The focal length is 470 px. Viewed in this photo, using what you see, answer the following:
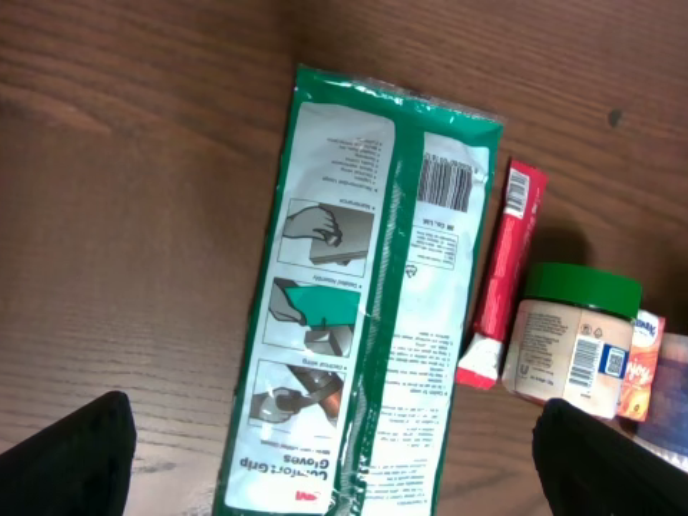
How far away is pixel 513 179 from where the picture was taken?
1.029 ft

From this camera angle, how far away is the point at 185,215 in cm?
26.8

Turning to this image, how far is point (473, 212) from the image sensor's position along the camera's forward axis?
0.986 feet

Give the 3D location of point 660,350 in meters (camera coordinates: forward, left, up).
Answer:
(0.312, -0.213, -0.062)

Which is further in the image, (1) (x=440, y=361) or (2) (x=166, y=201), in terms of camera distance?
(1) (x=440, y=361)

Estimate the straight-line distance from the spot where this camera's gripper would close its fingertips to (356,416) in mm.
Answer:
186

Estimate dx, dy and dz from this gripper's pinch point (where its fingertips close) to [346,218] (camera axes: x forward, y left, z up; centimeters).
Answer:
(17.9, -0.3, 5.7)

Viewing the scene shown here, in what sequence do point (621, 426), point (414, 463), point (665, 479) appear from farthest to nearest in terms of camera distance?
point (621, 426) > point (414, 463) > point (665, 479)

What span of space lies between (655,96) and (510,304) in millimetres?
209

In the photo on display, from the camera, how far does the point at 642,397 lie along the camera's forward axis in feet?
1.012

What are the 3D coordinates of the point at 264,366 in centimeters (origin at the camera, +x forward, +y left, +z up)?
(26.0, 4.5, -6.1)

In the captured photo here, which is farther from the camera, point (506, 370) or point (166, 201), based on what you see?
point (506, 370)

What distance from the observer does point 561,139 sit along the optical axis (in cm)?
33.6

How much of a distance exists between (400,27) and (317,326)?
201 millimetres

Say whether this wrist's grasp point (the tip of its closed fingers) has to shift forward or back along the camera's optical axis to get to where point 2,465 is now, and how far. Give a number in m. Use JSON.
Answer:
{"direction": "back", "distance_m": 0.032}

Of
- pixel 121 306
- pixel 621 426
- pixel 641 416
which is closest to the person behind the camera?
pixel 121 306

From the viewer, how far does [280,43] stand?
285mm

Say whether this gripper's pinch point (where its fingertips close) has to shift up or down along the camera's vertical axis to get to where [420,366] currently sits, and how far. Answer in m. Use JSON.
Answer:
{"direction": "down", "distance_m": 0.033}

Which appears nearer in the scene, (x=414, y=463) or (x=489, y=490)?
(x=414, y=463)

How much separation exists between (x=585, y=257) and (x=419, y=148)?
154 mm

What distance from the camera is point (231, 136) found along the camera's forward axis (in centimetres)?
27.6

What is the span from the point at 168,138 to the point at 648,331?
332 mm

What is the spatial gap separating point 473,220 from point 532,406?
0.457 ft

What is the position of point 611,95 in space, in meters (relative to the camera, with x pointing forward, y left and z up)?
(0.348, -0.201, 0.122)

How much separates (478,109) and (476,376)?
0.179 metres

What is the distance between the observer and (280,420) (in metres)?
0.262

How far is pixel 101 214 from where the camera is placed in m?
0.257
